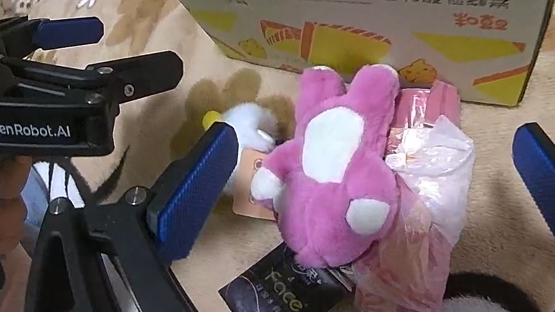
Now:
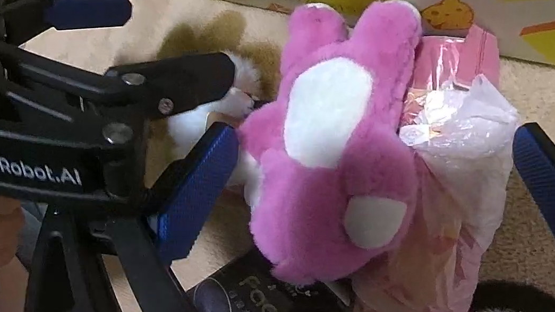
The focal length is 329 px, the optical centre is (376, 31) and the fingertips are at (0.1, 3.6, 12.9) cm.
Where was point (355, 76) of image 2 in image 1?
[351, 120]
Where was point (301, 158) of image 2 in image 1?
[315, 176]
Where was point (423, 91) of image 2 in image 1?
[401, 129]
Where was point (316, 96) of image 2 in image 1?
[324, 134]
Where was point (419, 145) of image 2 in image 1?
[398, 168]
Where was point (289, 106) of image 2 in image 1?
[305, 142]
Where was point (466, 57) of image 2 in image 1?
[432, 103]
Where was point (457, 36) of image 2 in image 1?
[426, 88]
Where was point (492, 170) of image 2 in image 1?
[453, 184]
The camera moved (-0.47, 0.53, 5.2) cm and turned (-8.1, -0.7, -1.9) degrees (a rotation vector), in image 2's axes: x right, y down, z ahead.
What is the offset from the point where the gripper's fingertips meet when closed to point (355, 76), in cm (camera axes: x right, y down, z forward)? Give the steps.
In image 1: (351, 120)
Lens distortion: small
Without the rotation = (351, 120) rotated by (8.1, 0.7, 1.9) degrees = (354, 71)
Disparity in y = 71 - 76 = -5 px, too small to triangulate
Depth ≈ 11.7 cm
Right of the camera = (x - centre x) · depth / focal length = (355 - 376) · 11.7 / 329 = -0.7 cm
Down from the camera = (y - centre y) · depth / focal length = (76 - 31) · 11.7 / 329 = 1.6 cm
From the fingertips = (right, down, depth) - fingertips = (-0.7, 1.6, 11.7) - (0.1, 3.6, 12.9) = (-0.8, -2.0, -1.2) cm
Would closing now pinch that exact spot? no
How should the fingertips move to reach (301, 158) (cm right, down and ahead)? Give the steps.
In image 1: (315, 176)
Lens distortion: too large to triangulate
Depth ≈ 10.2 cm
Right of the camera ≈ -2.5 cm
Down from the camera ≈ 4.3 cm
From the fingertips = (right, down, depth) - fingertips = (-2.5, 4.3, 10.2) - (0.1, 3.6, 12.9) = (-2.6, 0.7, -2.7) cm
Would closing now pinch that exact spot? maybe
